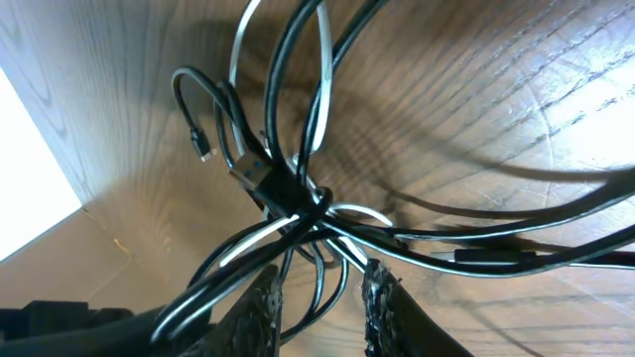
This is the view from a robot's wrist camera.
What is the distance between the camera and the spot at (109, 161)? Roughly 451 mm.
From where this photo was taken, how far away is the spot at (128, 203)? Roughly 548 mm.
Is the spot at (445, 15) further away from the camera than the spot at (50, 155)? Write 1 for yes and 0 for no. 0
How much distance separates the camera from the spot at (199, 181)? Roughly 308 mm.
